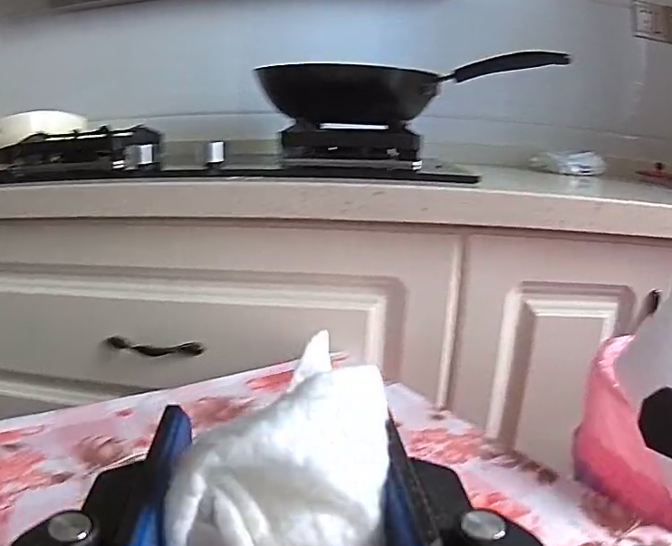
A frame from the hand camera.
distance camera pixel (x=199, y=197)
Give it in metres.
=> Around 0.599 metres
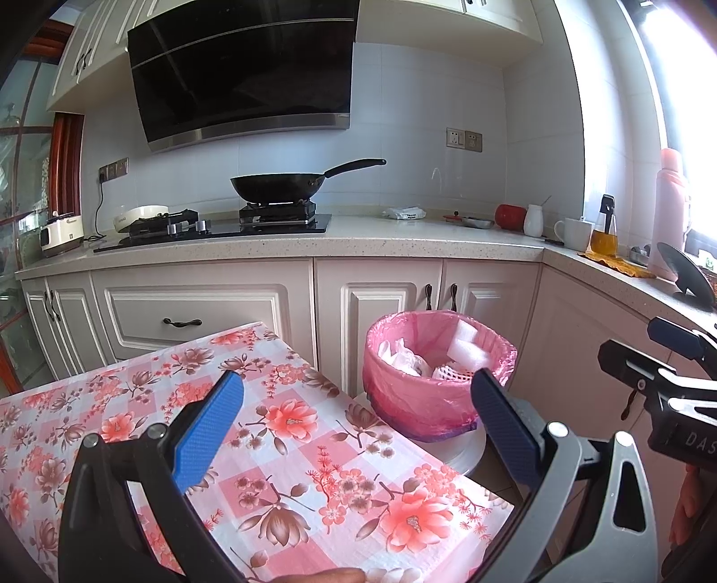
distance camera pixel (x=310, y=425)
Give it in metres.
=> Around 0.345 metres
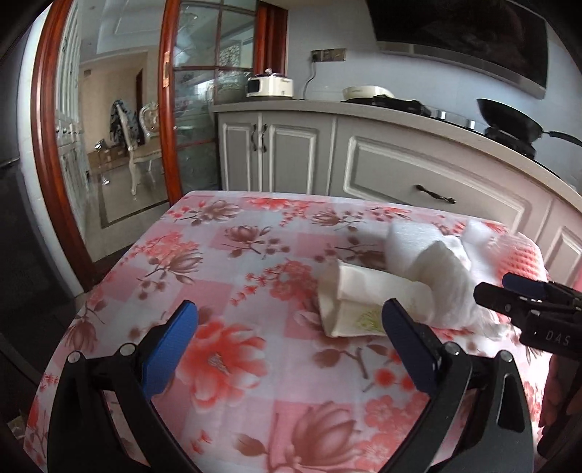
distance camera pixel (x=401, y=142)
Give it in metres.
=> Around 0.547 metres
